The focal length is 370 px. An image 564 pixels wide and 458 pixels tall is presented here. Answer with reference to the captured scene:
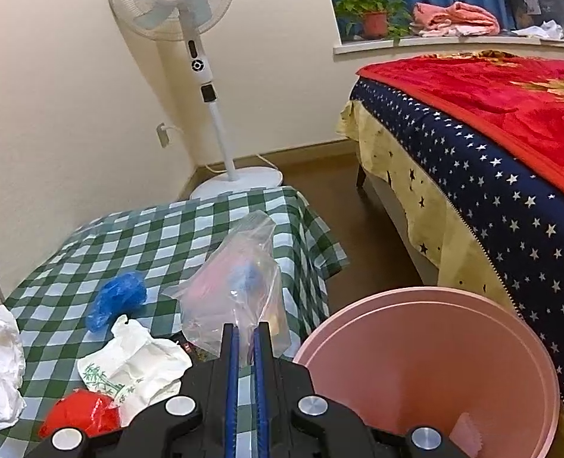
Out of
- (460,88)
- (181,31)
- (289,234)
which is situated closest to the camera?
(289,234)

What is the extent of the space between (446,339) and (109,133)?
0.98 meters

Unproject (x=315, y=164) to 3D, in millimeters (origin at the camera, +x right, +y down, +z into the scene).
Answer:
(157, -295, 1653)

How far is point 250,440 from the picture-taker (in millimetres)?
238

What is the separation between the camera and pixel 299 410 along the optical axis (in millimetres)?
76

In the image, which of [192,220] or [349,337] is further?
[192,220]

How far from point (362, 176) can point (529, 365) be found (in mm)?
1109

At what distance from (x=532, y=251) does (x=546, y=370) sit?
0.353 feet

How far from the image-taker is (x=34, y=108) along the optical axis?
2.027 feet

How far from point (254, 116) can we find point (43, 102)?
3.378ft

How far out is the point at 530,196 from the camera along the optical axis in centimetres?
28.0

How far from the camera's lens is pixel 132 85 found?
113.4cm

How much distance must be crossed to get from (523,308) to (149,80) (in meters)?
1.42

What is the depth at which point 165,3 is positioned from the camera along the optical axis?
1022 millimetres

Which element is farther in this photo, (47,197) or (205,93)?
(205,93)

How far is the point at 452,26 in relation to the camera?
139.1 cm

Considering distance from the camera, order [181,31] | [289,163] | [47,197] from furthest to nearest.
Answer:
[289,163] > [181,31] > [47,197]

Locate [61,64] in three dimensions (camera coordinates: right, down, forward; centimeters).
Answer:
(-53.3, -42.2, 72.3)

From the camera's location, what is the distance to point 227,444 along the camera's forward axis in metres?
0.07

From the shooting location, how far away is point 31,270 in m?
0.56

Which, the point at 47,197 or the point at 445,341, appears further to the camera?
the point at 47,197

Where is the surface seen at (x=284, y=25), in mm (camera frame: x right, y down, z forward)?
(29, -861, 1382)

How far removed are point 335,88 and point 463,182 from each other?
1.26m
